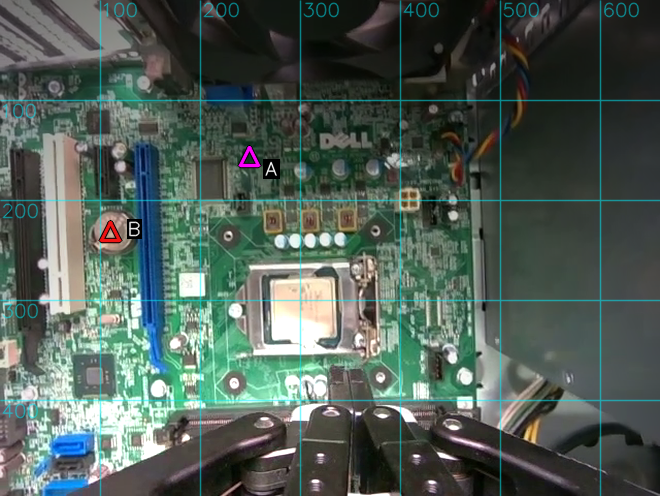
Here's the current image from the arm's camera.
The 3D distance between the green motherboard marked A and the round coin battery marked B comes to 79 mm.
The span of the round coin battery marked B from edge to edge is 23 mm.
